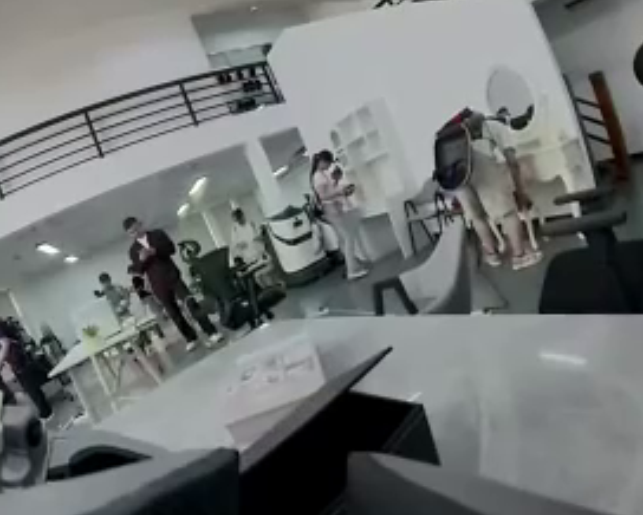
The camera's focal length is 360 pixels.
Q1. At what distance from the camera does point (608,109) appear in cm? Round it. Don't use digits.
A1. three hundred forty centimetres

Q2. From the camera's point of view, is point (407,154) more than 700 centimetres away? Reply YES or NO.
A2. NO

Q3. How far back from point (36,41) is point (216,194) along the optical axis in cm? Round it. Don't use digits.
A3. two hundred fifty-two centimetres

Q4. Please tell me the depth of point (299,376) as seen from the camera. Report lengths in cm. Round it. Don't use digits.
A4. fifty-six centimetres

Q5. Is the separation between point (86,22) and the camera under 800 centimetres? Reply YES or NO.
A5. YES

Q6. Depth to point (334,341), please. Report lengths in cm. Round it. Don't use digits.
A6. seventy-six centimetres

